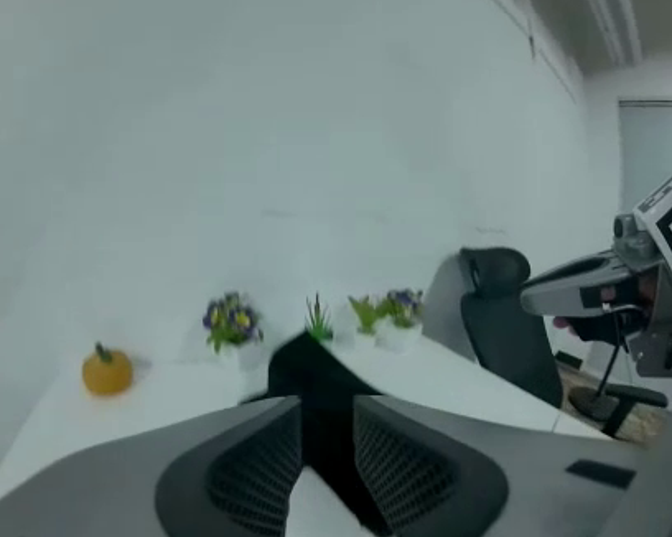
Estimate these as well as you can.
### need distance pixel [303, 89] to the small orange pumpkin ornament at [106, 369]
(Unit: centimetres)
67.8 cm or so.

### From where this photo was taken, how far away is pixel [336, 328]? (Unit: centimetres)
63.1 cm, roughly.

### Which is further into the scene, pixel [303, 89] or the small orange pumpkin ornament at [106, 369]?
Pixel [303, 89] is further away.

